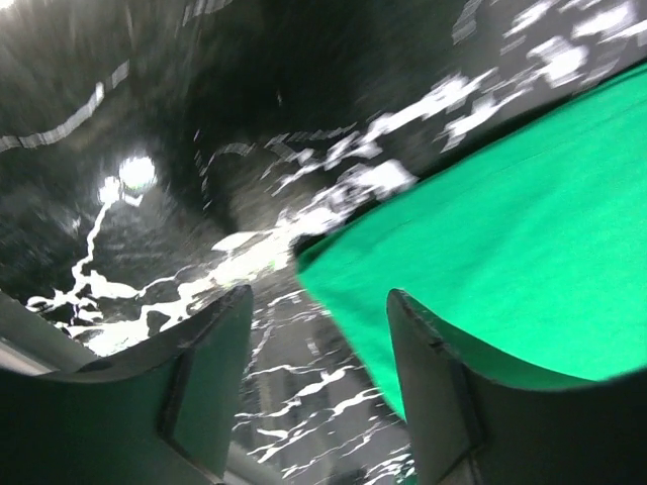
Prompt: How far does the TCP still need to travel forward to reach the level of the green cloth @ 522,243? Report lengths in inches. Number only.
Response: 2

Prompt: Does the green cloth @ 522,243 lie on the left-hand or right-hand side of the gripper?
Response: right

